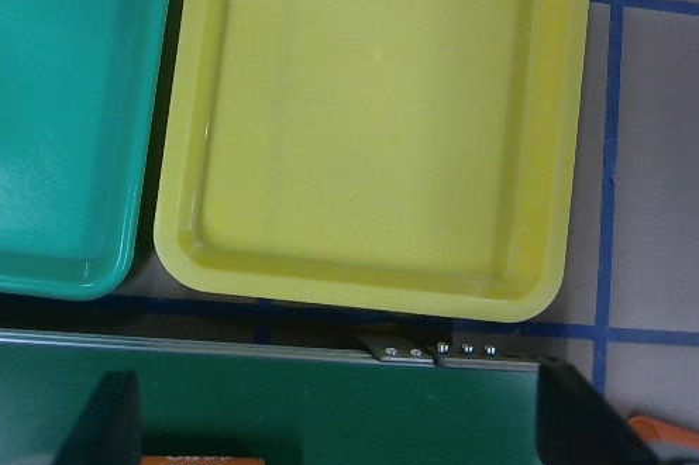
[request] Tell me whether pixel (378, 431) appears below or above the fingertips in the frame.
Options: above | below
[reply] below
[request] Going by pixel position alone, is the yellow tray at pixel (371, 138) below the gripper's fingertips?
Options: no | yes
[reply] no
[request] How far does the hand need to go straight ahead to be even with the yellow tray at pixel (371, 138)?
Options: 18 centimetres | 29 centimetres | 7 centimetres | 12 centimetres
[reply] 29 centimetres
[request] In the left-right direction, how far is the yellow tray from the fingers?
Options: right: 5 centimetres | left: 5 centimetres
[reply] right: 5 centimetres
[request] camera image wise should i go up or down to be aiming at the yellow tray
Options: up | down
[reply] up
